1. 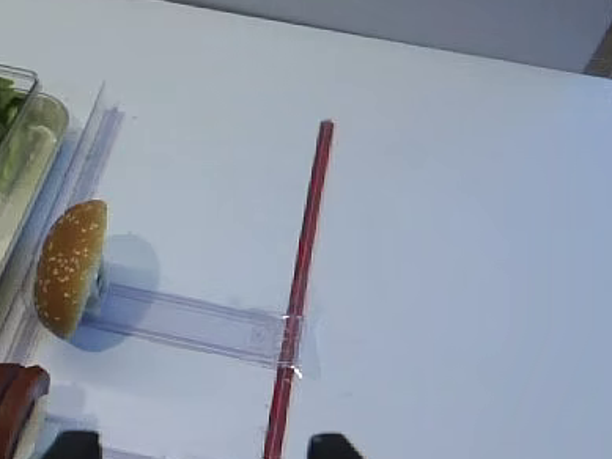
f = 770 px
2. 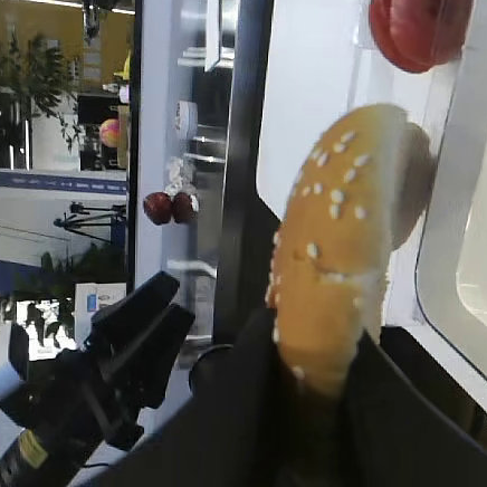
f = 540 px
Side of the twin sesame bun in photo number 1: left.
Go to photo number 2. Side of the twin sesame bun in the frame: right.
